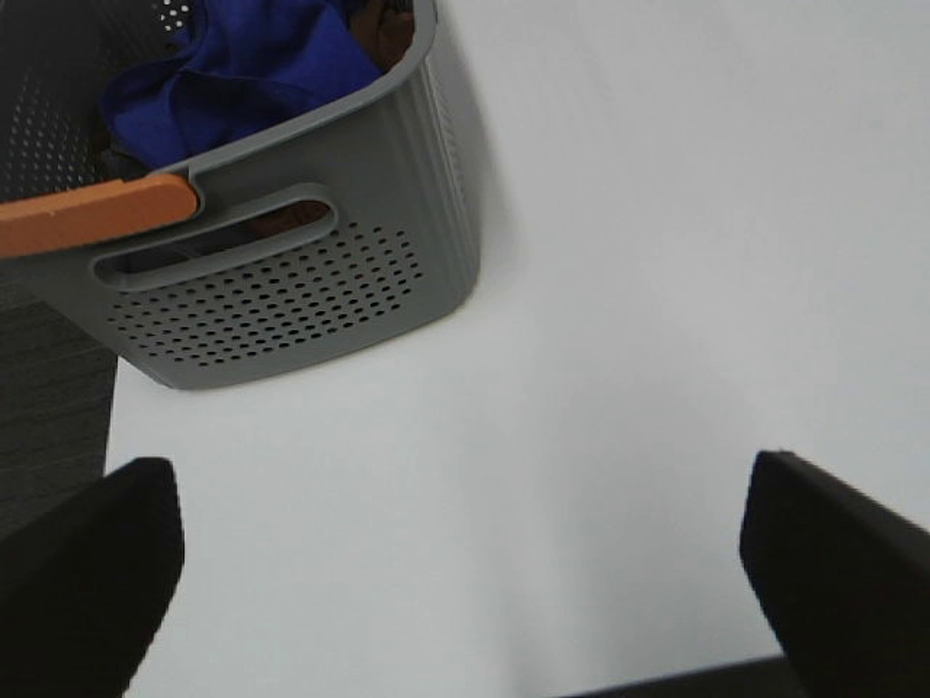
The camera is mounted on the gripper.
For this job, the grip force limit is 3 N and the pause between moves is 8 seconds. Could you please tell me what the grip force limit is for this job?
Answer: The grip force limit is 3 N.
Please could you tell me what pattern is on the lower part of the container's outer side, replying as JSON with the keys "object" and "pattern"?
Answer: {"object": "basket", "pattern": "rows of small oval holes"}
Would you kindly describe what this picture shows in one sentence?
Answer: A grey basket with an orange handle and blue fabric inside stands at the upper left of a mostly empty white surface, with two dark gripper fingers at the lower corners.
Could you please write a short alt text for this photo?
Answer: A grey plastic basket holding blue fabric sits on a white surface.
side-to-side offset of the grey basket at pixel [291, 291] from fingertips
Reply in plain English.
Answer: Best guess: 9.0 centimetres left.
How far is the grey basket at pixel [291, 291] beyond where the jaws currently end, along the gripper axis? Reply in plain English.
Answer: The grey basket at pixel [291, 291]: 27.2 centimetres.
